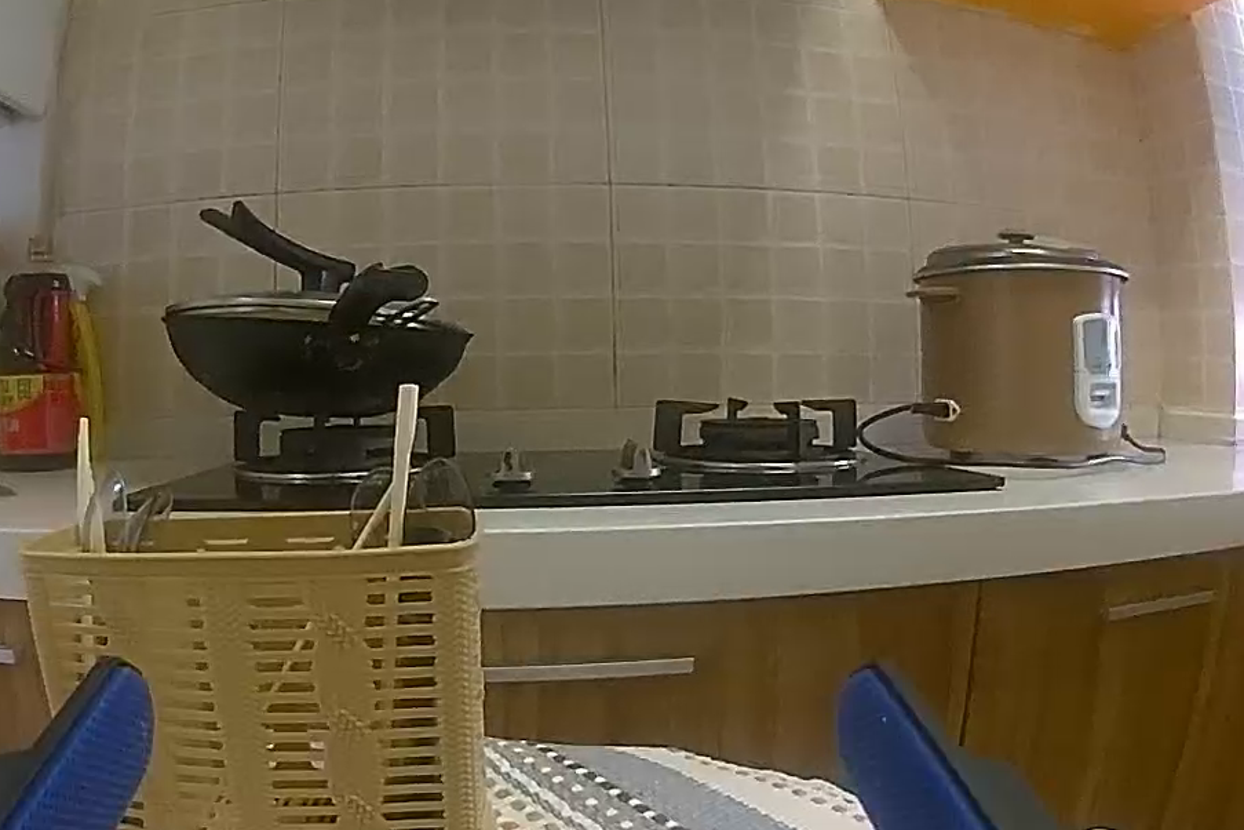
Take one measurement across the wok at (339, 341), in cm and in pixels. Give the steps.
Physical size ≈ 22.2 cm
Endpoints: (219, 296), (443, 380)
Size in the image = sqrt((443 - 219)^2 + (380 - 296)^2) = 239 px
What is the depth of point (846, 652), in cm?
54.5
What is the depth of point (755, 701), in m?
0.55
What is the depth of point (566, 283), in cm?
110.2
